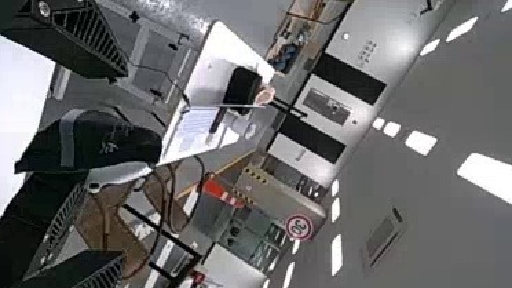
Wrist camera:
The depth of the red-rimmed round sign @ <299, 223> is sixteen feet.
